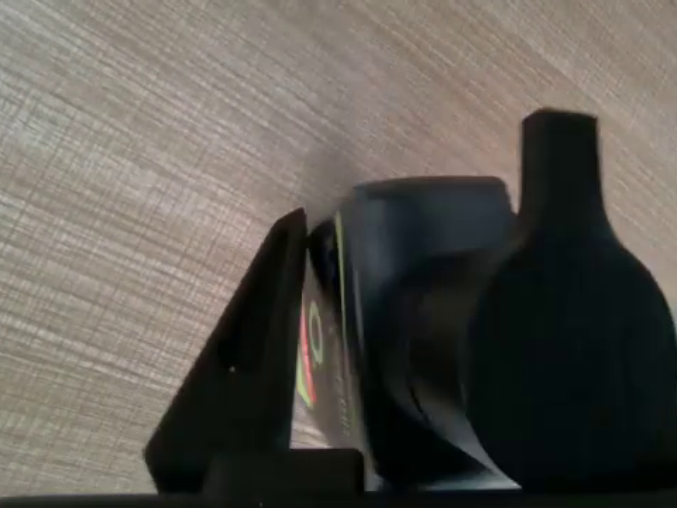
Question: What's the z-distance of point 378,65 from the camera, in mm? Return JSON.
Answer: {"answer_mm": 182}

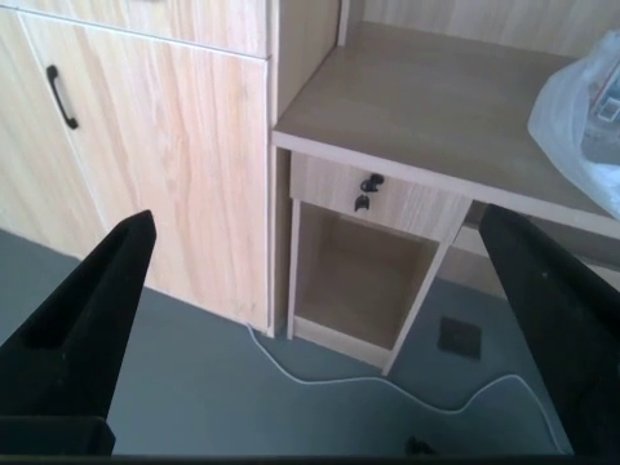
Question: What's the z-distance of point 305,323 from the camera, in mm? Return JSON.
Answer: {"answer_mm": 943}

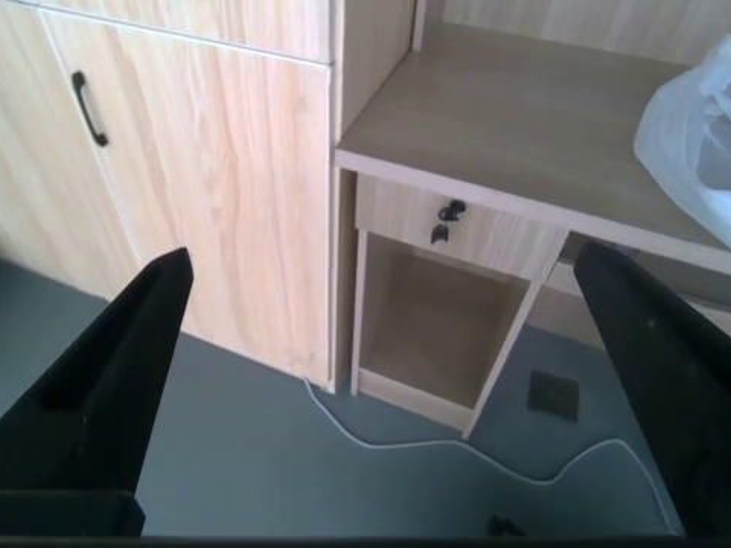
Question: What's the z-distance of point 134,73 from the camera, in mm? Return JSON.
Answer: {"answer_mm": 608}

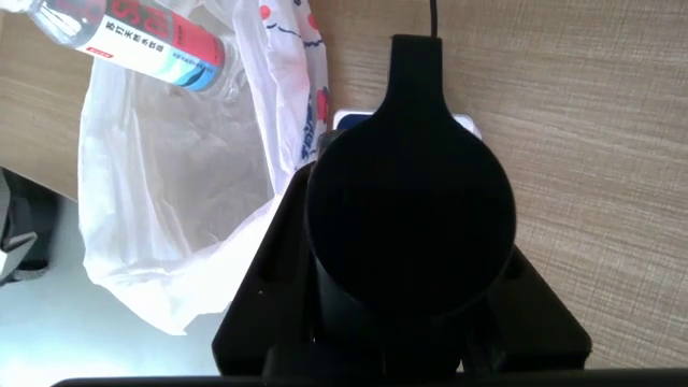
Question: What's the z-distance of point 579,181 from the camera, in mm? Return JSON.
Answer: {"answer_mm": 242}

